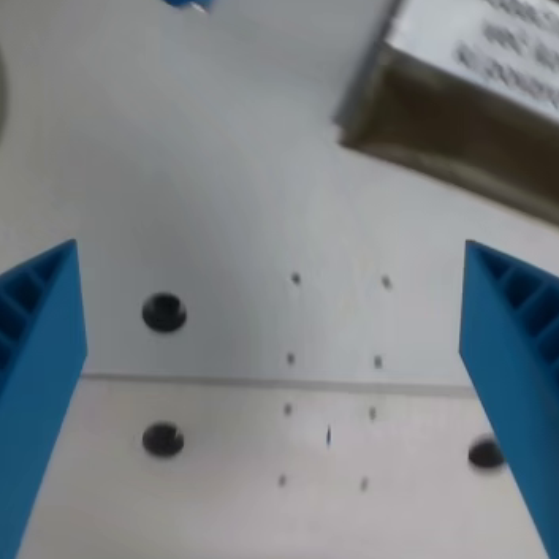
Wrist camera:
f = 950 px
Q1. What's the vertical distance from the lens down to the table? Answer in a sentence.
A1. It's 0.342 meters up.

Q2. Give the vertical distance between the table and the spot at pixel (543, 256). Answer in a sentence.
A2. It's 0.000 meters up.

